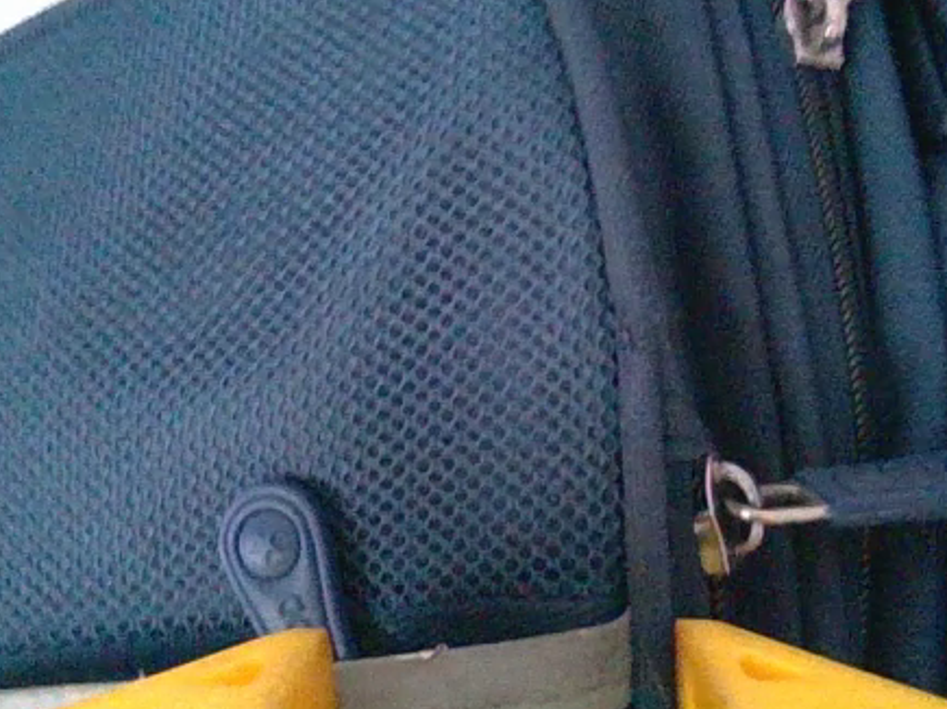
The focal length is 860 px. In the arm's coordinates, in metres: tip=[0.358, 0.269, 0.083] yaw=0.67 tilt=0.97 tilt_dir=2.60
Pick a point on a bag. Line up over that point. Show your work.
Bag: at (432, 209)
Spot straight below the gripper: (498, 673)
Offset right in the picture ≈ 0.001 m
Offset up in the picture ≈ 0.049 m
Picture right, in the arm's axes = (cos(yaw), sin(yaw)) = (cos(0.67), sin(0.67)) = (0.784, 0.621)
Picture up, in the arm's axes = (-sin(yaw), cos(yaw)) = (-0.621, 0.784)
Move = offset right × picture right + offset up × picture up = 0.001 × (0.784, 0.621) + 0.049 × (-0.621, 0.784) = (-0.030, 0.039) m
Target = tip + move = (0.358, 0.269) + (-0.030, 0.039) = (0.328, 0.308) m
Distance to move = √((-0.030)² + 0.039²) = 0.049 m
Lined up before the move (within 0.02 m)? 0.049 ≥ 0.02, so no
